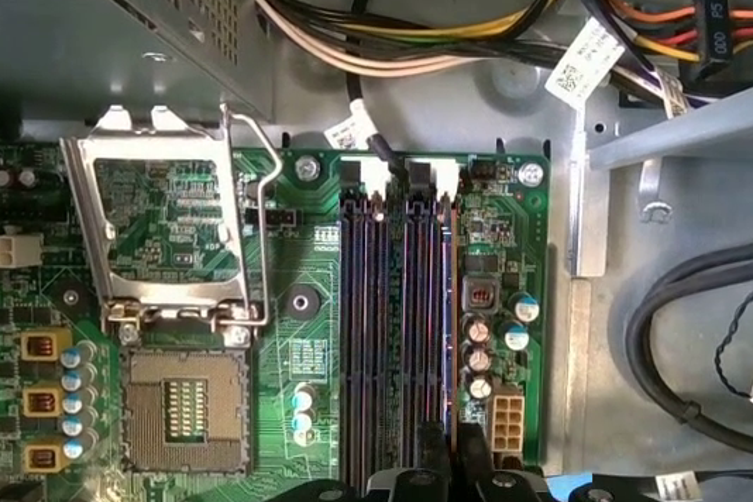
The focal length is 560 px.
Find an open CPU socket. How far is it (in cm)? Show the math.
Position in the image: (185, 403)
Opposite edges: (124, 411), (248, 411)
Size in pixels = 248 - 124 = 124 px
True size ≈ 4.0 cm
Distance from the camera = focal length · true size / size in pixels = 560 · 4.0 / 124 = 18.1 cm
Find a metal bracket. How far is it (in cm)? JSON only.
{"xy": [581, 217], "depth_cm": 18.7}
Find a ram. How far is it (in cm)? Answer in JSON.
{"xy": [453, 388], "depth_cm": 17.3}
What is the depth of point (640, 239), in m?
0.198
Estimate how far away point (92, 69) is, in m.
0.121
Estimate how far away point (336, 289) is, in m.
0.182
